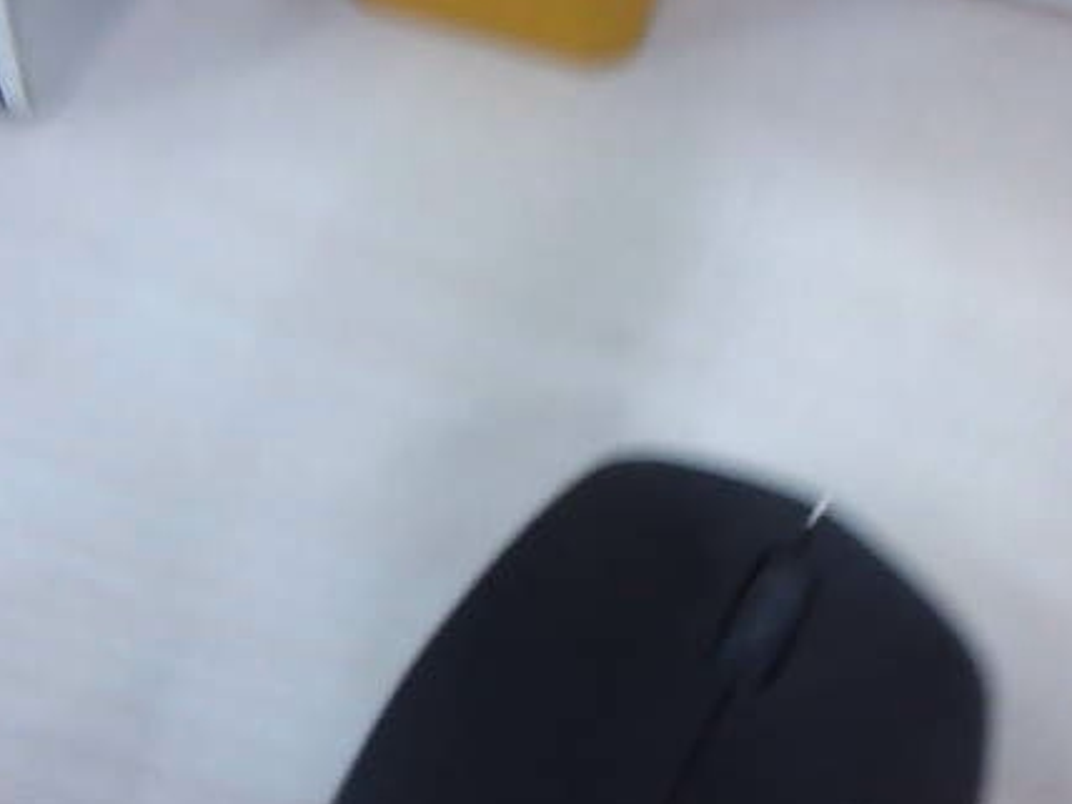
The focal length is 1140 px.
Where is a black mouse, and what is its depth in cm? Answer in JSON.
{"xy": [609, 777], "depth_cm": 11.6}
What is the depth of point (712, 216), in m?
0.191
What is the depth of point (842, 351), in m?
0.178
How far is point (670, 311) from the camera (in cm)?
18.1
